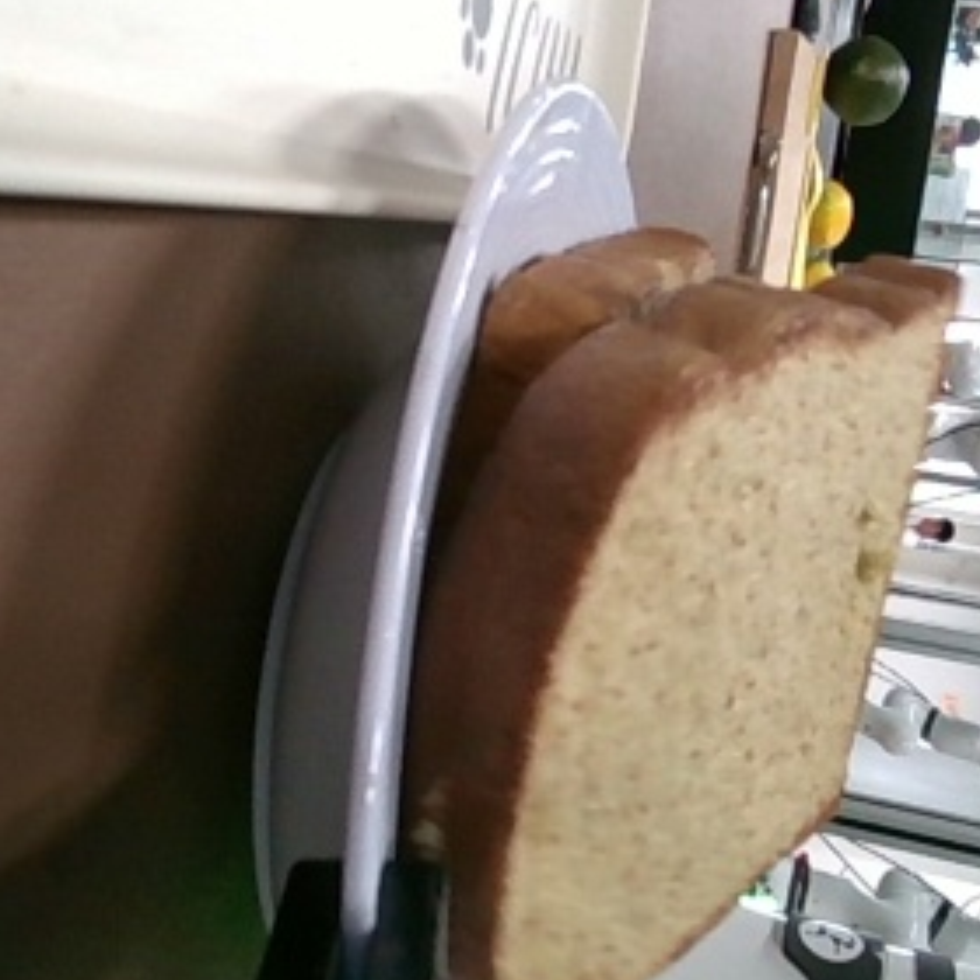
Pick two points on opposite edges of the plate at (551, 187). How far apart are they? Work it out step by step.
Real size: about 13.7 cm
Opposite edges: (266, 908), (573, 85)
Apparent size = sqrt((573 - 266)^2 + (908 - 85)^2) = 878 px
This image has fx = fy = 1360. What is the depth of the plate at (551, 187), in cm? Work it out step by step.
Depth = focal length * real size / apparent size = 1360 * 13.7 / 878 = 21.2 cm
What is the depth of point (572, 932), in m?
0.187
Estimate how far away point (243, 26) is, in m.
0.166
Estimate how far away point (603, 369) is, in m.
0.177
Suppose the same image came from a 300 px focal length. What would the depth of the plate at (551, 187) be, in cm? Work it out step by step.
Depth = focal length * real size / apparent size = 300 * 13.7 / 878 = 4.7 cm
